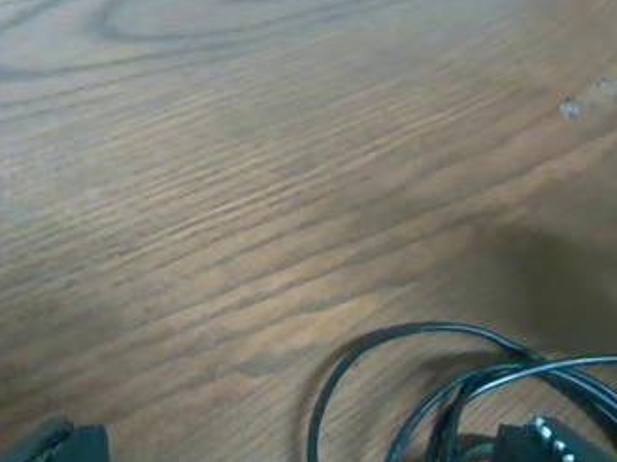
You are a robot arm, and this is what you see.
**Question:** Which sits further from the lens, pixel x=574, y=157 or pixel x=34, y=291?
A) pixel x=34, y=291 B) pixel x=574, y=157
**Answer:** B

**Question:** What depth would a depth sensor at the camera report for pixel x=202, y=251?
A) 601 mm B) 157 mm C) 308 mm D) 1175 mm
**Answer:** C

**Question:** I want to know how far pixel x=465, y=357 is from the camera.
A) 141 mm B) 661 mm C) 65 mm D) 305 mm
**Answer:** D

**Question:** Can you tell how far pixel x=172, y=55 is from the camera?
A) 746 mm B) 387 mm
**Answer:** B

